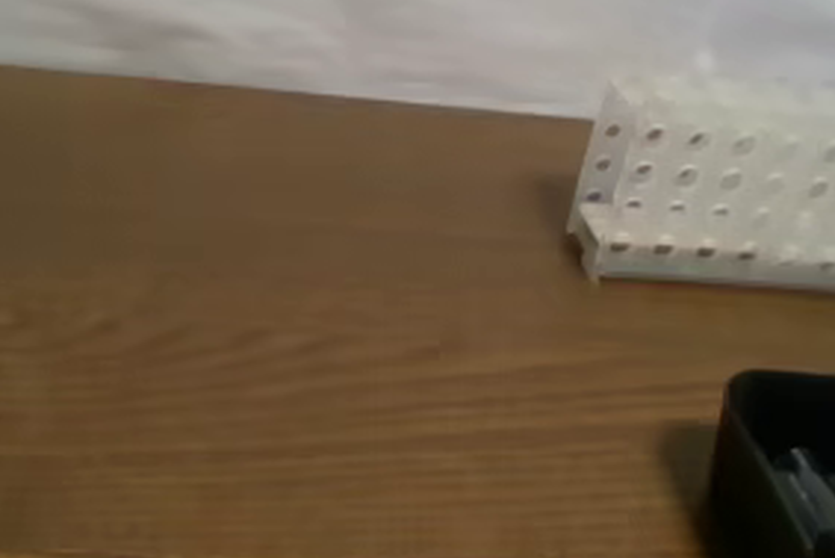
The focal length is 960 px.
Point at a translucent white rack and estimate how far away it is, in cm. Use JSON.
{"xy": [762, 184], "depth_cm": 45.7}
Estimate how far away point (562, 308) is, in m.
0.450
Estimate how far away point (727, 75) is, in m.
0.633
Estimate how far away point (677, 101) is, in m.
0.445
